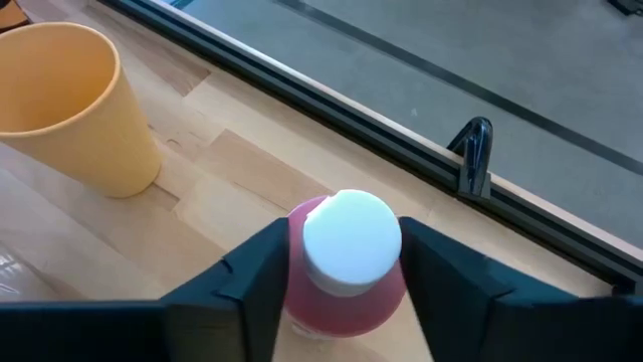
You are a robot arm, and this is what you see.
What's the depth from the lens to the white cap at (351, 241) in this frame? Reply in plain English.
87 mm.
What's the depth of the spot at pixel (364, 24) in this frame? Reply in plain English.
1659 mm.
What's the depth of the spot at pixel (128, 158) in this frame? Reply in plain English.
218 mm.
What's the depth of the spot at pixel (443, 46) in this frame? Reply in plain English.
1639 mm.
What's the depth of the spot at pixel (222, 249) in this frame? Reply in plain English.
244 mm.
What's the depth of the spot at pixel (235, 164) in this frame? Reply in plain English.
277 mm.
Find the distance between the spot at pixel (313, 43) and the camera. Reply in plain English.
It's roughly 1568 mm from the lens.
